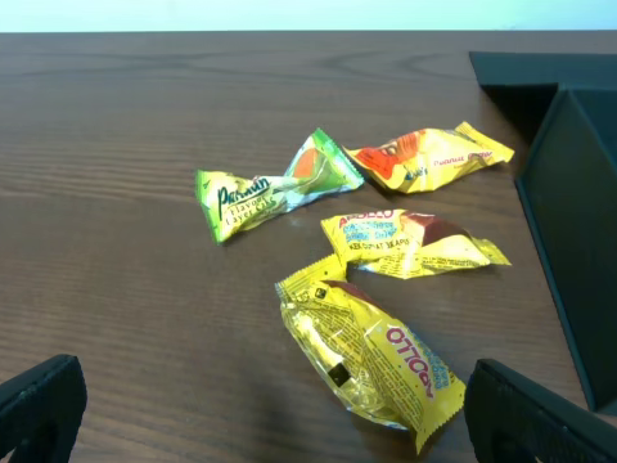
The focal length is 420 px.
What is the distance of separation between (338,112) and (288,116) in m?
0.050

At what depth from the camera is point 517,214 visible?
0.321 meters

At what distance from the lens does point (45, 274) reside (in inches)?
10.97

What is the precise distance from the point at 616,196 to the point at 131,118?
40.3 cm

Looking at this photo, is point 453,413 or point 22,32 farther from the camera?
point 22,32

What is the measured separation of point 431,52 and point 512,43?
0.333ft

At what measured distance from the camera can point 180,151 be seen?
0.378 m

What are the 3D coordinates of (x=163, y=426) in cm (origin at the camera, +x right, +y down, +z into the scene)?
(-7.6, 10.2, 21.2)

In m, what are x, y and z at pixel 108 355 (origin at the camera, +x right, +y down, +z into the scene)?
(-0.119, 0.074, 0.238)

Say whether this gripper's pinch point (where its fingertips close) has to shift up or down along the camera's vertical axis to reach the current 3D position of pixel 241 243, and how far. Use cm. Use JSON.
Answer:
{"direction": "up", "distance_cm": 2.5}

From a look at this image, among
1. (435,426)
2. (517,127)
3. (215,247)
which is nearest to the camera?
(435,426)

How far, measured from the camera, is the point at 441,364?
0.723 feet

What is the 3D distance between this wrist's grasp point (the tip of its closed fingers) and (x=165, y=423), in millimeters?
151

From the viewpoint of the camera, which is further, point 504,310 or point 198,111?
point 198,111

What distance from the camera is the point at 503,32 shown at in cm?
54.6

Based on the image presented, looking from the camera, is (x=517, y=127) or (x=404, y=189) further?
(x=517, y=127)

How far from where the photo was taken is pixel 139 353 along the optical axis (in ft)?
0.785

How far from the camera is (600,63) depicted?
478 mm

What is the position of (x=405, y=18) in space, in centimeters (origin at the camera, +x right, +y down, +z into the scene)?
(12.9, -28.7, 57.3)

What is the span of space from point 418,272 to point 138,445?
0.627 ft

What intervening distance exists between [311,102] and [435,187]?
172 millimetres

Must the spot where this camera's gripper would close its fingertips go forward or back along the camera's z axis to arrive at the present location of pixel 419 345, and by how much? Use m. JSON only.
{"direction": "forward", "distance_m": 0.120}

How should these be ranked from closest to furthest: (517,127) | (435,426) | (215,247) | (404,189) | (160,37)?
(435,426) < (215,247) < (404,189) < (517,127) < (160,37)

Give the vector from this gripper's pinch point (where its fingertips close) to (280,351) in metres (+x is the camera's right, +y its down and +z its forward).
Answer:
(-0.007, 0.036, 0.147)

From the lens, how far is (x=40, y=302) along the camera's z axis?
0.263 meters

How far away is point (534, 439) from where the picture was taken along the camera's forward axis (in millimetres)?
75

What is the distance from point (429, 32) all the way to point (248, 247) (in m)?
0.417
